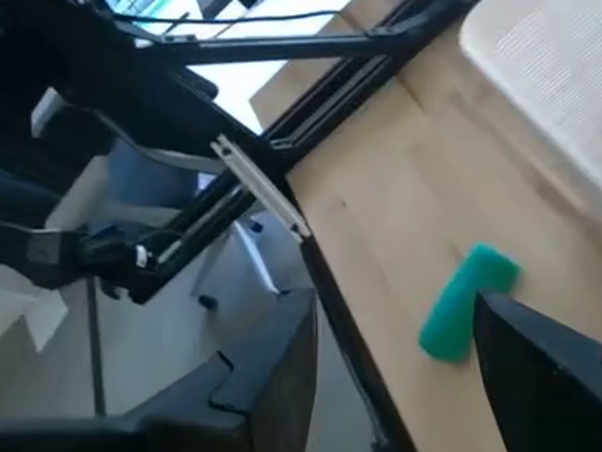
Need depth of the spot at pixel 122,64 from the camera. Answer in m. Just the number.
0.506
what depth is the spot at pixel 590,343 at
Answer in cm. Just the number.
7.4
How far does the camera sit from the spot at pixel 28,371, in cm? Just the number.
291.2
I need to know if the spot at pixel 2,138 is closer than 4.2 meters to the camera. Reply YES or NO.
YES.
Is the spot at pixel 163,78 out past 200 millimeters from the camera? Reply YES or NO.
YES.
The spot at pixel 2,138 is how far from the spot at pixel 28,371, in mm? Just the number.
1260
